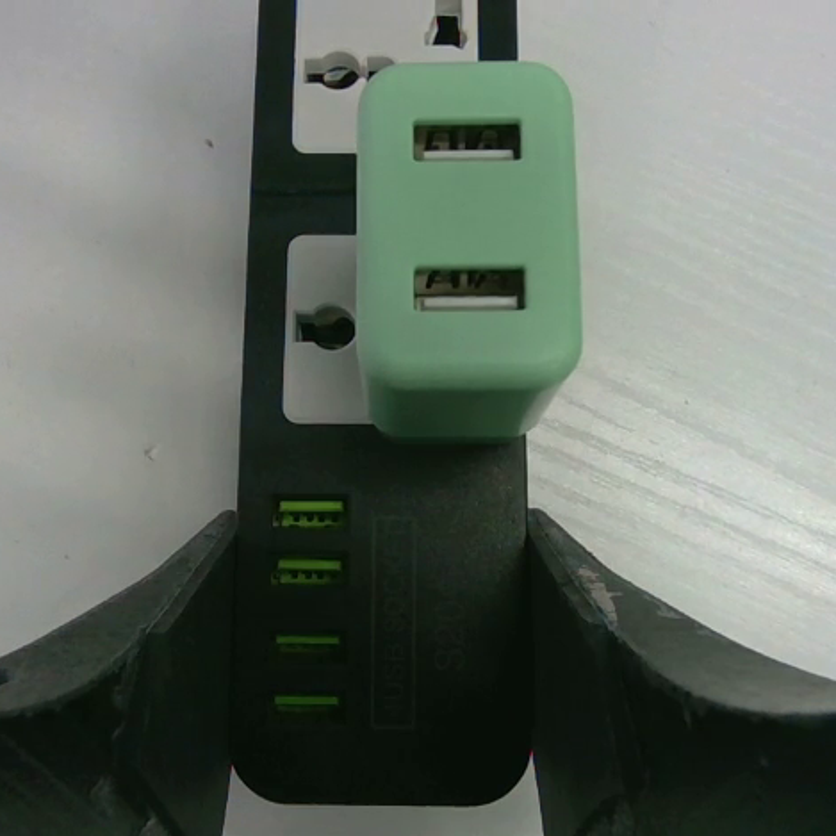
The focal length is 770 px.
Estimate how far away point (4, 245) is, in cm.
17.0
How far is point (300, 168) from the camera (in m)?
0.136
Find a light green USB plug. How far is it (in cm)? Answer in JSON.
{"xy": [469, 293], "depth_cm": 8.7}
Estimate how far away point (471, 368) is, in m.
0.084
